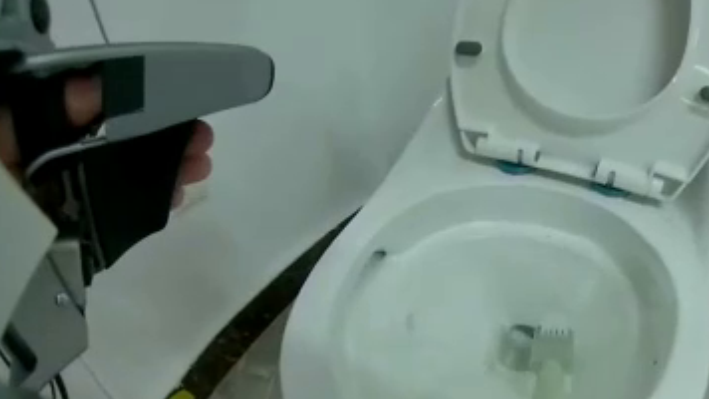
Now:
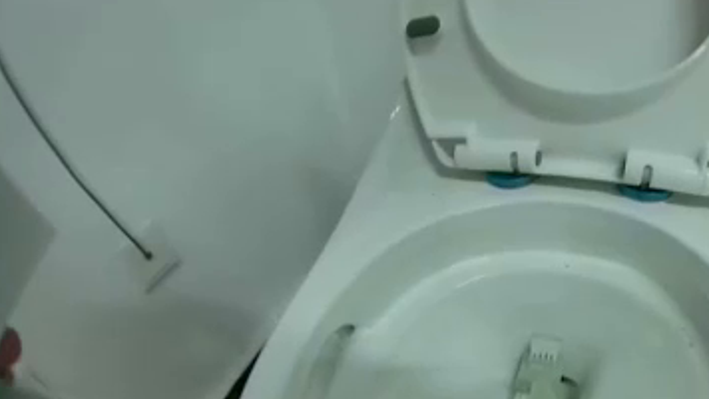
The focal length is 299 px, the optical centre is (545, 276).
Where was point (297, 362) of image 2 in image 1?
[355, 262]
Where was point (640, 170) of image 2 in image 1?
[607, 173]
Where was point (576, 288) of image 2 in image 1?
[552, 253]
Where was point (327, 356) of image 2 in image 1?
[366, 271]
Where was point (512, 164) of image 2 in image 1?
[518, 157]
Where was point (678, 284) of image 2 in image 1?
[625, 256]
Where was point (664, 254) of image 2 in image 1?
[617, 234]
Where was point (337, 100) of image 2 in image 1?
[364, 79]
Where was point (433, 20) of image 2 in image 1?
[477, 45]
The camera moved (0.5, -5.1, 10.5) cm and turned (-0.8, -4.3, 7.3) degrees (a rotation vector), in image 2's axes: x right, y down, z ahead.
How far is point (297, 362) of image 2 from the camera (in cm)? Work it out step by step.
In image 1: (355, 262)
Lens distortion: too large to triangulate
Estimated depth: about 16.1 cm
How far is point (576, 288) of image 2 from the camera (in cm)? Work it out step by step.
In image 1: (552, 253)
Lens distortion: small
Without the rotation = (552, 253) rotated by (0.8, 4.3, -7.3) degrees = (571, 247)
Shift in y = 247 - 288 = -41 px
Pixels from centre = 247 - 276 = -29 px
Depth = (focal length * move down - pixels from centre * move ahead) / shift = (299 * (-5.1) - (-29) * 10.5) / (-41) = (-1524.9 - (-304.5)) / (-41) = -1220.4 / (-41) = 29.8 cm
